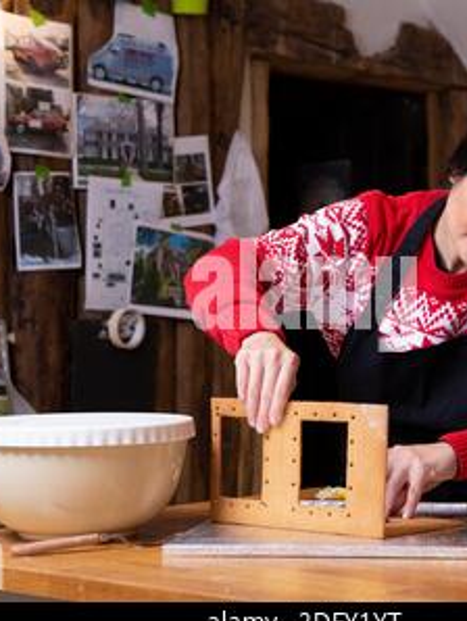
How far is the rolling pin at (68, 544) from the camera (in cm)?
156.1
